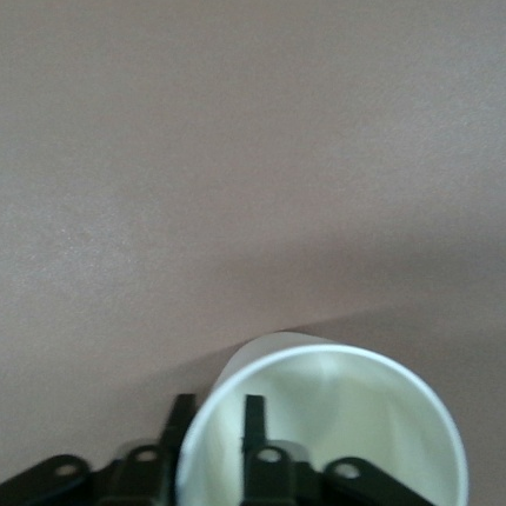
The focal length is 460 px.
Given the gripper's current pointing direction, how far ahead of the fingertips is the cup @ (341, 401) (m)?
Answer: Around 0.024 m forward.
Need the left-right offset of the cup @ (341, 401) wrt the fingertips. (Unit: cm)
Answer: I'd say 4.9 cm to the right.
